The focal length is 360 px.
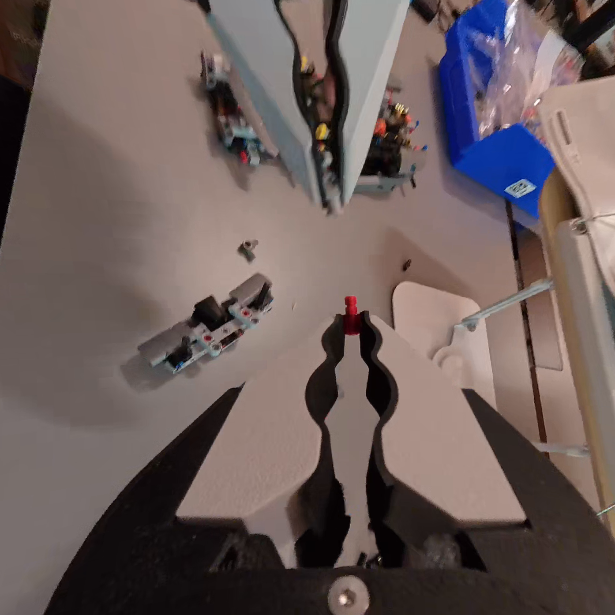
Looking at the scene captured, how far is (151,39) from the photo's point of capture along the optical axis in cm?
33.0

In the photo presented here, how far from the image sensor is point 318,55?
0.437m

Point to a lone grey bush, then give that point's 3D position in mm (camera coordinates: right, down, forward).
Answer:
(249,247), at (-43, -46, 305)

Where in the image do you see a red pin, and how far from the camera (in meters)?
[350,309], 0.140 meters

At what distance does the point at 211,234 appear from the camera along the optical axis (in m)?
0.300

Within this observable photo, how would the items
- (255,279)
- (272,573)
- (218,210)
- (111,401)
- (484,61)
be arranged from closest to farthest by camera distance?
(272,573) → (111,401) → (255,279) → (218,210) → (484,61)

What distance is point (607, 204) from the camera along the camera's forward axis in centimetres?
24.6

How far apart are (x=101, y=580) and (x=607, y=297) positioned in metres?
0.310

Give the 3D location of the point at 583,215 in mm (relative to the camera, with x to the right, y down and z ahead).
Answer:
(203, -67, 247)

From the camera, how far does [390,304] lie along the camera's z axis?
0.379 meters

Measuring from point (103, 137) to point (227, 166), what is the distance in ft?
0.282

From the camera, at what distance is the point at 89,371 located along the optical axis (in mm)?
231

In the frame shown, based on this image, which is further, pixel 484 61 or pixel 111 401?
pixel 484 61

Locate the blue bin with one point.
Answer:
(492, 146)

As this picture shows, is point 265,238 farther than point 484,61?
No

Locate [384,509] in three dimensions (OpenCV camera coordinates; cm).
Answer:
(1.6, 4.2, 6.8)

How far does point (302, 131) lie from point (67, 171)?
0.202 m

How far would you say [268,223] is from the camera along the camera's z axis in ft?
1.087

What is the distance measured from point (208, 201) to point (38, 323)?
0.477 ft

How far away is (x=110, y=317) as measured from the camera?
24.6cm
